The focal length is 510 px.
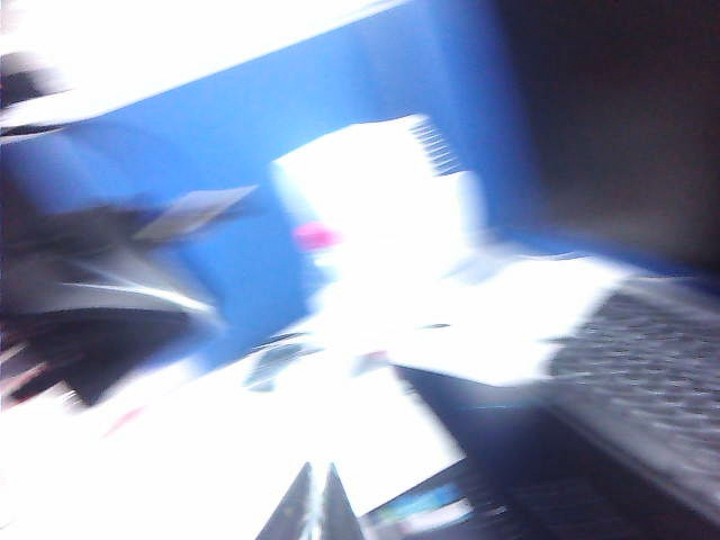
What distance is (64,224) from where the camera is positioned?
0.20 m

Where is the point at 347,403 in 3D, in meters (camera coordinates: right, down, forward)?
(-0.023, 0.159, 0.604)

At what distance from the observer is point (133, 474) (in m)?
0.62

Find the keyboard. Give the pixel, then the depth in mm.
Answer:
(641, 360), 484 mm

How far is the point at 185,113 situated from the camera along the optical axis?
2.203ft

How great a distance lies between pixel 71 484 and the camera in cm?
64.4

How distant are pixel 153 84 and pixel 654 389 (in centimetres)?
67.0

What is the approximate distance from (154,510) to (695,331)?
578 mm

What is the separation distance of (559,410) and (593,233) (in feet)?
1.05

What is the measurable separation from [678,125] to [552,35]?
0.17 meters

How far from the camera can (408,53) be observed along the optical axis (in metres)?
0.75

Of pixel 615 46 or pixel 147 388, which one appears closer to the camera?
pixel 615 46

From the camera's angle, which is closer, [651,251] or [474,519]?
[474,519]

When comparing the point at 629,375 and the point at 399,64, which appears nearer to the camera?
the point at 629,375

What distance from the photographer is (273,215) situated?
75.0 cm

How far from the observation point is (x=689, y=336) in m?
0.47

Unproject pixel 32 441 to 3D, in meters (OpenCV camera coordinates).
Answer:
(-0.497, 0.257, 0.761)

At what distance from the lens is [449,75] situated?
77.4 cm
